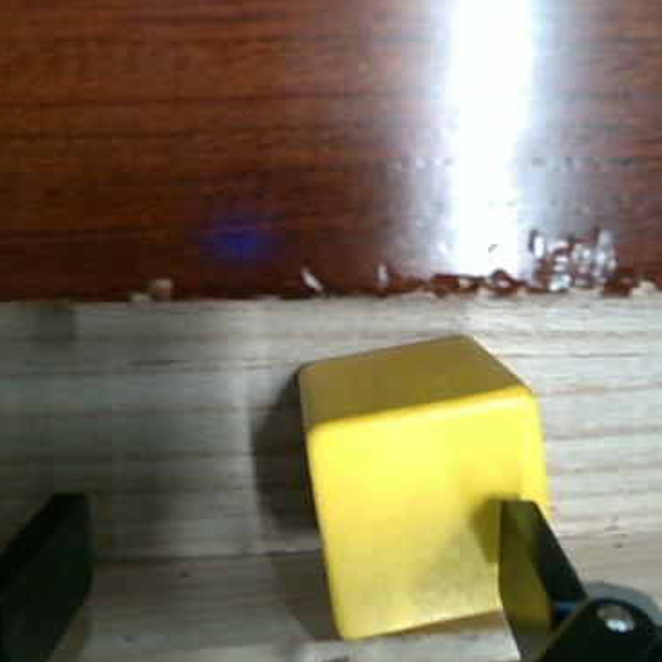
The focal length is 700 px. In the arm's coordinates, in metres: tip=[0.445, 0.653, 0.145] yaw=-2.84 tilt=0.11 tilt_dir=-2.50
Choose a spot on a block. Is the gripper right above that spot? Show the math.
Block: at (425, 485)
Spot straight below the gripper: (296, 467)
Error right in the image ≈ 0.025 m
Error up in the image ≈ 0.013 m, ignoring height (the point only appears below the landing spot because of the viewpoint)
Image right, in the arm's axes = (cos(yaw), sin(yaw)) = (cos(-2.84), sin(-2.84)) = (-0.955, -0.297)
Image up, in the arm's axes = (-sin(yaw), cos(yaw)) = (0.297, -0.955)
Move = error right × image right + error up × image up = 0.025 × (-0.955, -0.297) + 0.013 × (0.297, -0.955) = (-0.020, -0.020) m
Goal = tip + move = (0.445, 0.653) + (-0.020, -0.020) = (0.425, 0.633) m
Distance to move = √((-0.020)² + (-0.020)²) = 0.028 m
Lined up (within 0.02 m)? 0.028 ≥ 0.02, so no
